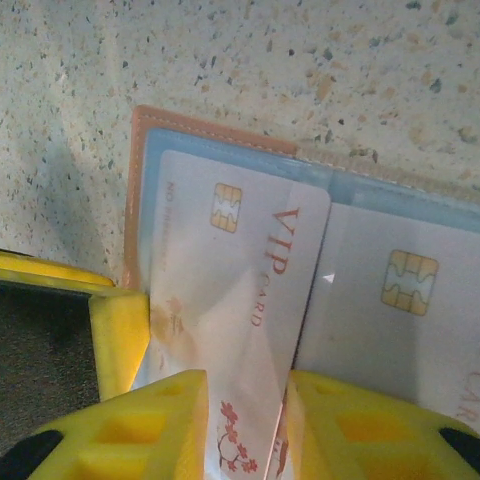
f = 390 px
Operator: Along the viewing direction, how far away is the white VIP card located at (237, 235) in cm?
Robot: I'd say 11 cm.
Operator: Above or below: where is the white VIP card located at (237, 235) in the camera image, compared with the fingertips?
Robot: The white VIP card located at (237, 235) appears above the fingertips in the camera image.
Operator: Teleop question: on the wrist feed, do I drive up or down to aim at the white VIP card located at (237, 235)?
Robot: In the picture, up.
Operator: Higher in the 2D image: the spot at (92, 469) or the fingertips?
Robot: The fingertips are higher in the 2D image.
